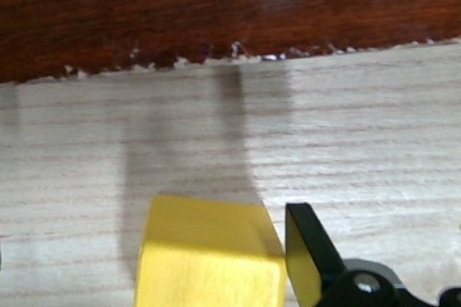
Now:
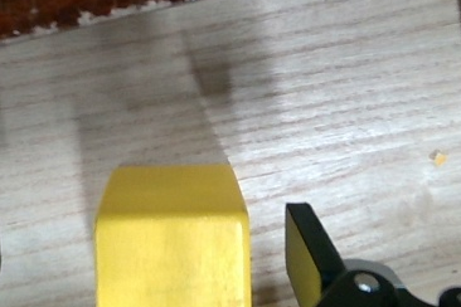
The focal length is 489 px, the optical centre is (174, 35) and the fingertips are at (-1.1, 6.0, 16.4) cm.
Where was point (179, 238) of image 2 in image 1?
[219, 273]
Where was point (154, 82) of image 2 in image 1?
[203, 118]
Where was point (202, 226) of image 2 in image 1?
[242, 264]
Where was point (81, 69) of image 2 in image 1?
[136, 97]
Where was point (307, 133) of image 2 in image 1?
[343, 187]
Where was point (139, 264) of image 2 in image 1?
[178, 293]
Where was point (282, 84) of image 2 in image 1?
[325, 137]
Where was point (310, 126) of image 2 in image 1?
[346, 181]
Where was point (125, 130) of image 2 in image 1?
[169, 159]
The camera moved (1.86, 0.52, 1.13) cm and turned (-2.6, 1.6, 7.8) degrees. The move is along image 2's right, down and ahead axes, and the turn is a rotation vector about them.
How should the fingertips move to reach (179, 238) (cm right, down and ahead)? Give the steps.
In image 1: (219, 273)
Lens distortion: small
Corrected for the turn = (219, 273) rotated by (2.6, -1.6, -7.8) degrees = (234, 238)
Parallax in x = 234 − 179 = 55 px
Pixels from centre = 234 − 174 = 60 px
Depth = (focal length × move right − pixels from centre × move ahead) / parallax = (489 × 1.86 − 60 × 1.13) / 55 = (909.54 − 67.8) / 55 = 841.74 / 55 = 15.3 cm
Right of the camera = (x − centre x) × depth / focal length = (179 − 174) × 15.3 / 489 = 0.2 cm
Down from the camera = (y − centre y) × depth / focal length = (238 − 35) × 15.3 / 489 = 6.4 cm
From the fingertips = (right, down, depth) − fingertips = (0.2, 6.4, 15.3) − (-1.1, 6.0, 16.4) = (1.3, 0.4, -1.1) cm
Would closing now pinch that exact spot? yes
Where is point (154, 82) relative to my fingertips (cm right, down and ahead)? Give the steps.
In image 1: (203, 118)
Lens distortion: small
Corrected for the turn = (203, 118) rotated by (2.6, -1.6, -7.8) degrees = (199, 92)
Parallax in x = 199 − 154 = 45 px
Pixels from centre = 199 − 174 = 25 px
Depth = (focal length × move right − pixels from centre × move ahead) / parallax = (489 × 1.86 − 25 × 1.13) / 45 = (909.54 − 28.25) / 45 = 881.29 / 45 = 19.6 cm
Right of the camera = (x − centre x) × depth / focal length = (154 − 174) × 19.6 / 489 = -0.8 cm
Down from the camera = (y − centre y) × depth / focal length = (82 − 35) × 19.6 / 489 = 1.9 cm
From the fingertips = (right, down, depth) − fingertips = (-0.8, 1.9, 19.6) − (-1.1, 6.0, 16.4) = (0.3, -4.1, 3.2) cm
Would closing now pinch that exact spot? no
